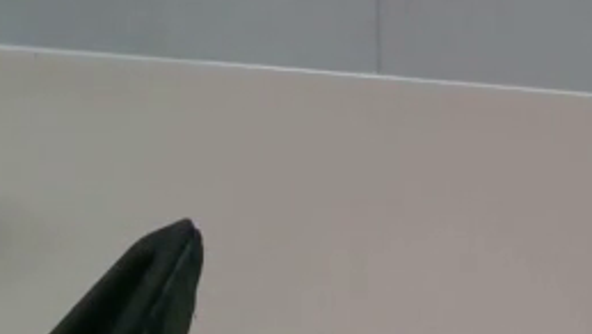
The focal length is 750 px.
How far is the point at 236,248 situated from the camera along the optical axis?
0.504 metres

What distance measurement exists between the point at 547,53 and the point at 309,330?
0.463 metres

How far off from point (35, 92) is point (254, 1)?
0.787 ft

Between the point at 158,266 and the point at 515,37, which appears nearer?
the point at 158,266

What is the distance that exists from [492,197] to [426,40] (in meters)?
0.304

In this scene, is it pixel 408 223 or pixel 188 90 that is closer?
pixel 408 223

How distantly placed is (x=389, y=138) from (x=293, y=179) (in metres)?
0.107

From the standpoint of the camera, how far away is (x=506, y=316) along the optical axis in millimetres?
425

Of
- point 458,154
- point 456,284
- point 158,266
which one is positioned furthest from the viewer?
point 458,154

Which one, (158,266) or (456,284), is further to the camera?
(456,284)

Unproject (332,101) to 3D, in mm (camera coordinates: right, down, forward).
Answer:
(36, -60, 719)

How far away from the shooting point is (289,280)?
18.58 inches

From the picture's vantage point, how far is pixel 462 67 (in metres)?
0.798

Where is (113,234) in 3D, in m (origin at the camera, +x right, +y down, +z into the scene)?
(-0.120, 0.047, 0.530)

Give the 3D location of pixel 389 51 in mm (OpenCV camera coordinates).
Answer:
(102, -123, 818)

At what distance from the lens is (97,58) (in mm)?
851

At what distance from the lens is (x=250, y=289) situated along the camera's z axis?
1.540 feet

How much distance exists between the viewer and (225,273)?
1.590 ft

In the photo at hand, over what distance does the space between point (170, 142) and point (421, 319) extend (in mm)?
300

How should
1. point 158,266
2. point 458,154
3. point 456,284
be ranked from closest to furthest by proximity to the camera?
1. point 158,266
2. point 456,284
3. point 458,154

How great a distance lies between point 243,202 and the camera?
55.1 centimetres

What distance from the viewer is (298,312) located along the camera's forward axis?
44.7cm

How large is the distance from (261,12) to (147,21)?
0.452 feet
